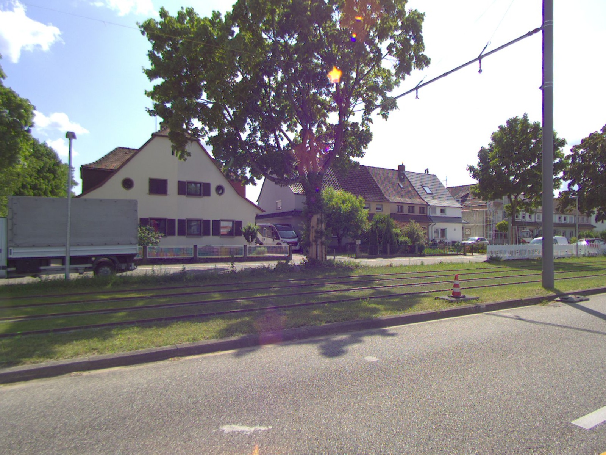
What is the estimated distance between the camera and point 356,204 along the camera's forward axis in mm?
34970

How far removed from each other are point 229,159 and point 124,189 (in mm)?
12533

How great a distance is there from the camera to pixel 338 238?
120 feet

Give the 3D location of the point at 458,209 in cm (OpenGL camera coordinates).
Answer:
(2102, 229, -5039)

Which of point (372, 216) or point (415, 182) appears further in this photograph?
point (415, 182)

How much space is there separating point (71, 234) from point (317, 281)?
27.7 ft

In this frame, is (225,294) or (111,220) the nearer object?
(225,294)

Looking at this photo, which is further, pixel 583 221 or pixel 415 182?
pixel 583 221

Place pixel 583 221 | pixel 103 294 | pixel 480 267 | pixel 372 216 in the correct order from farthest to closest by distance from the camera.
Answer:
pixel 583 221 > pixel 372 216 > pixel 480 267 > pixel 103 294

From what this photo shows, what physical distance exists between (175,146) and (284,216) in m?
22.1

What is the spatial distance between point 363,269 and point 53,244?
455 inches

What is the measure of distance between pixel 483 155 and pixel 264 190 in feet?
80.0

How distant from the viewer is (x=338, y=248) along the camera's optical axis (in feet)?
114

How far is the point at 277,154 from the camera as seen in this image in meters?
16.2

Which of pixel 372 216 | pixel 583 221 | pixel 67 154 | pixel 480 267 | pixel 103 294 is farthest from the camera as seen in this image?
pixel 583 221

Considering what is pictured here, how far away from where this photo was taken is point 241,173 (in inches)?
889

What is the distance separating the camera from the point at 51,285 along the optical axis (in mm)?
10749

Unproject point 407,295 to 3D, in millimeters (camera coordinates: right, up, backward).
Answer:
(2644, -1647, -9411)

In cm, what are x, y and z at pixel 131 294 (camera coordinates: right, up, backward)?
(-432, -162, -941)

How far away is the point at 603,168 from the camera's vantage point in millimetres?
33556

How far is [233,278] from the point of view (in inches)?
508

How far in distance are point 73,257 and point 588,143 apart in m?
41.9

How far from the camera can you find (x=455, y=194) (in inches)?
2259
